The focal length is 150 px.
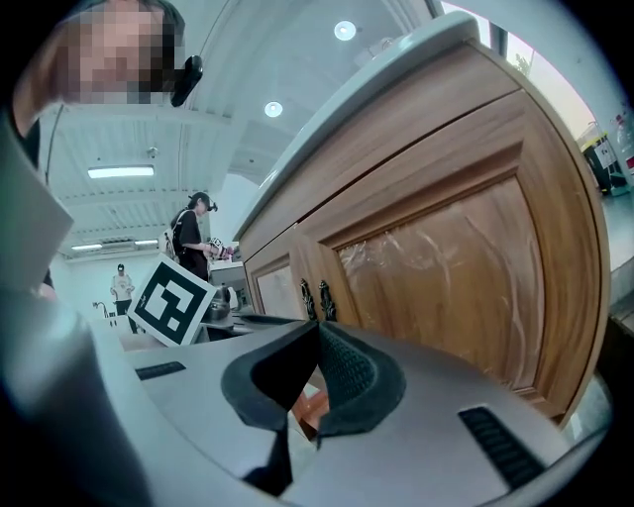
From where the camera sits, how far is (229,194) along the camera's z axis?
3281mm

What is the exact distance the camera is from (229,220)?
10.083ft

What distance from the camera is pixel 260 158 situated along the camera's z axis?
559.7 centimetres

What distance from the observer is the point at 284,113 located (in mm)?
3848

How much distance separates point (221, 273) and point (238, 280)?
112 mm

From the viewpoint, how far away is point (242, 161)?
17.713 ft

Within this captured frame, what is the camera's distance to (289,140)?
16.662 ft

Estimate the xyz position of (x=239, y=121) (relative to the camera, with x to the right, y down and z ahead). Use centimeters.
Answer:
(-101.7, -159.5, 141.3)

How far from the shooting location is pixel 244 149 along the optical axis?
4.812m

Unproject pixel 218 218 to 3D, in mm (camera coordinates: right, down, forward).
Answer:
(-2176, -634, 2825)

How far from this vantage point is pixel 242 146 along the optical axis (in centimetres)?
463.6

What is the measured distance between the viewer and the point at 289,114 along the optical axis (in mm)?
3945

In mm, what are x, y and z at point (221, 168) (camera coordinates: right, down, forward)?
(-1669, -1340, 2097)
